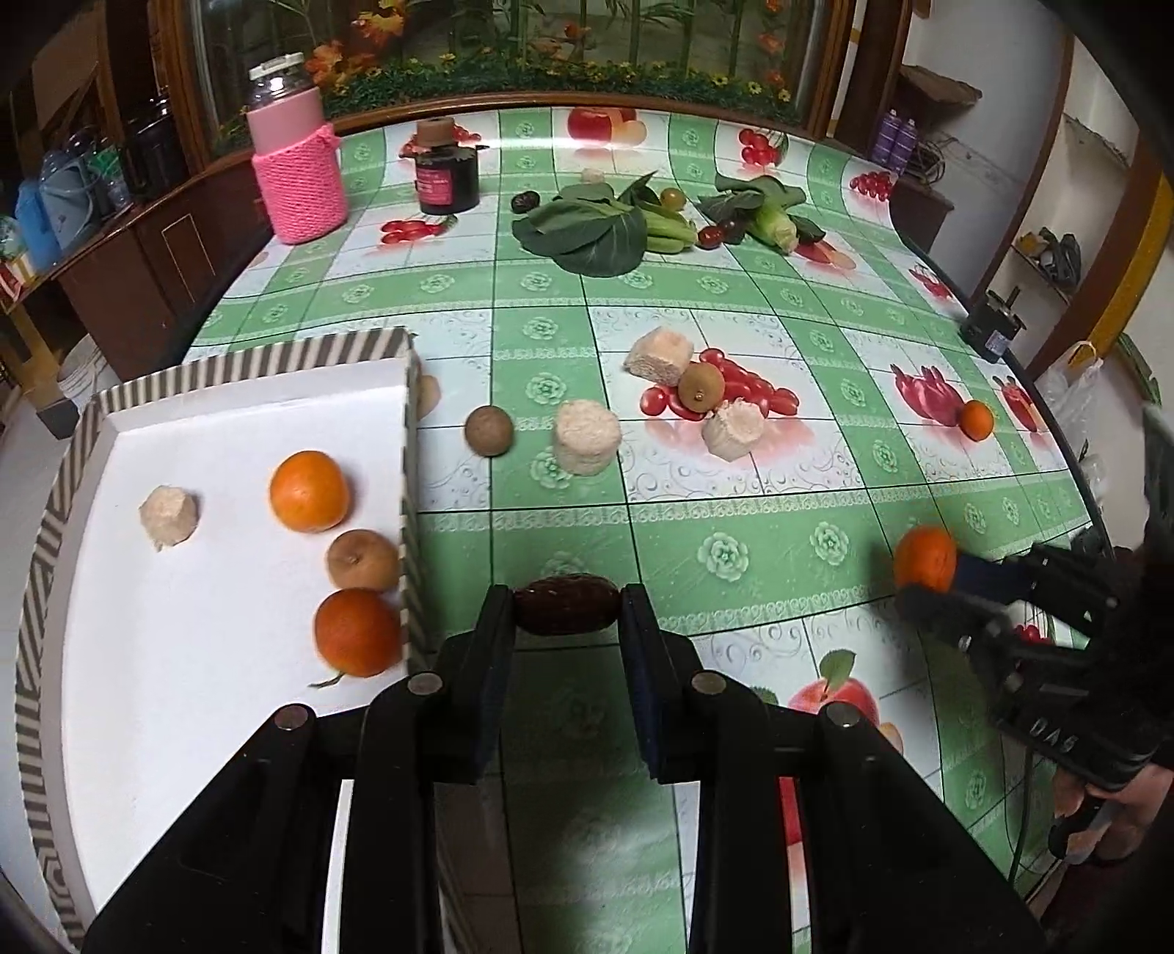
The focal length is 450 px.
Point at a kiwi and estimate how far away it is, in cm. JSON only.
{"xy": [703, 385], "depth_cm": 20.8}
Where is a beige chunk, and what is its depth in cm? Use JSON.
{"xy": [662, 356], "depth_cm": 21.3}
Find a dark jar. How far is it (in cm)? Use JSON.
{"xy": [446, 183], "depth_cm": 31.7}
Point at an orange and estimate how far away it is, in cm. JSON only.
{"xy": [307, 488], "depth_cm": 15.3}
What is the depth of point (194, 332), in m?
0.25
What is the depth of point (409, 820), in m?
0.05
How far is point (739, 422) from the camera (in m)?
0.20
